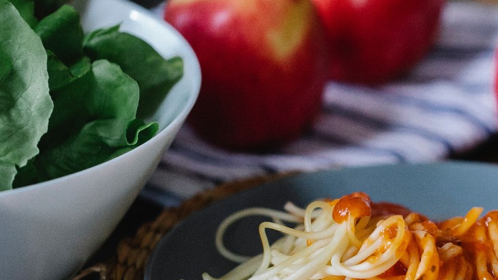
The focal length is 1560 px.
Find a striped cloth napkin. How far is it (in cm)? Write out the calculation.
Pixel: (365, 110)
Edge pixels: (146, 186), (492, 65)
Size in pixels = sqrt((492 - 146)**2 + (186 - 65)**2) = 367 px
Physical size ~ 17.4 cm
Depth = focal length * physical size / size in pixels = 1560 * 17.4 / 367 = 74.0 cm
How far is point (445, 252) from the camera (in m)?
0.546
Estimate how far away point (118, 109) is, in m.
0.561
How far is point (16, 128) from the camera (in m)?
0.534
